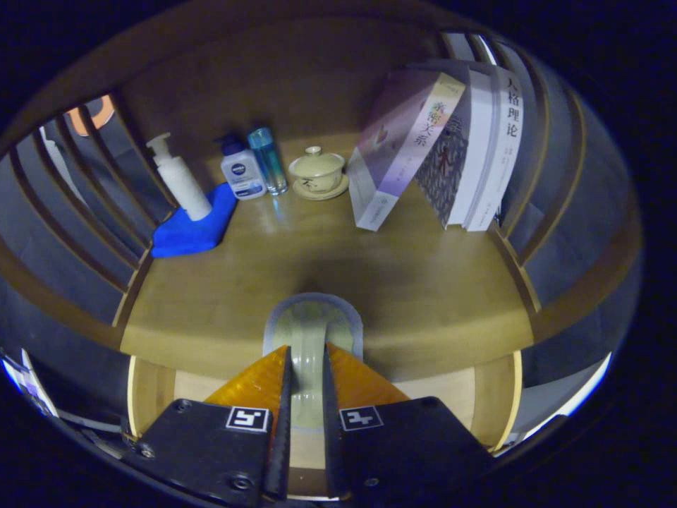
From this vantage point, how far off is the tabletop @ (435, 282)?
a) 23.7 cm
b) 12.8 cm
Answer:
a) 23.7 cm
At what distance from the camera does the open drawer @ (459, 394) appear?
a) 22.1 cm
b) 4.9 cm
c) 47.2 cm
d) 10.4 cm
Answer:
a) 22.1 cm
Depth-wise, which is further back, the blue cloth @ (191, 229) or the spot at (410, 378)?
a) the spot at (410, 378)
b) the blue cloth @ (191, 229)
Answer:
b) the blue cloth @ (191, 229)
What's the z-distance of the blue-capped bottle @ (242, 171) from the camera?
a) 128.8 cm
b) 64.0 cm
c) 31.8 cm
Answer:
c) 31.8 cm
